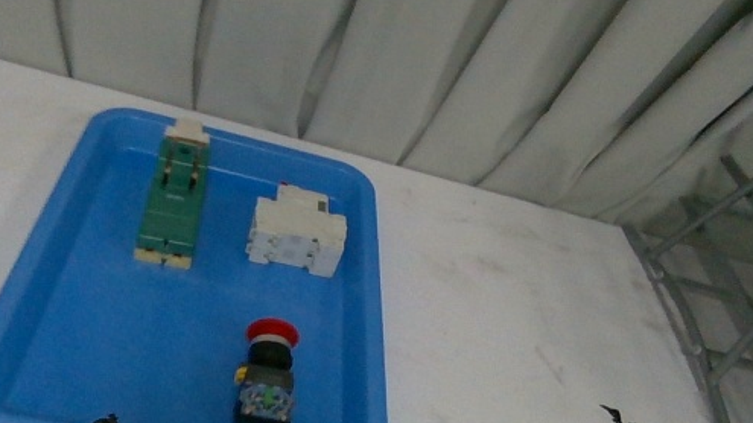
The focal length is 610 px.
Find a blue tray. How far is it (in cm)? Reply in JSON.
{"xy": [95, 333], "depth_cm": 42.4}
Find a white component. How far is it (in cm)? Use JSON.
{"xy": [297, 233], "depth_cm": 49.3}
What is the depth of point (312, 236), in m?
0.496
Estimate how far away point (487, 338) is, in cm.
53.5
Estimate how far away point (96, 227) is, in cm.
48.9
